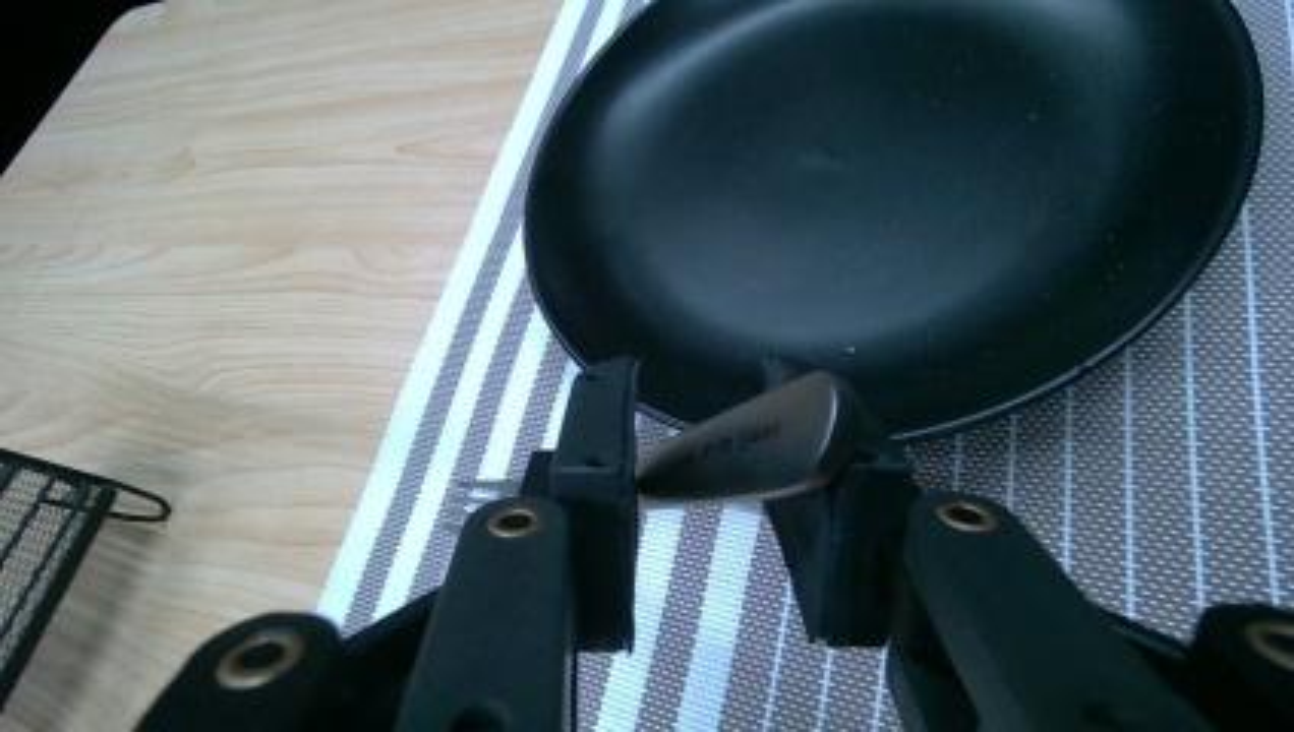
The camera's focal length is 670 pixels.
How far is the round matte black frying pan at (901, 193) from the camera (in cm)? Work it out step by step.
Real size ≈ 19.9 cm
Edge pixels: (526, 219), (1231, 219)
Size in pixels = 1231 - 526 = 705 px
Distance = focal length × real size / size in pixels = 670 × 19.9 / 705 = 18.9 cm
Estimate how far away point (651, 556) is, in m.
0.197
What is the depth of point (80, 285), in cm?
39.6
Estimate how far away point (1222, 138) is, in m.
0.163
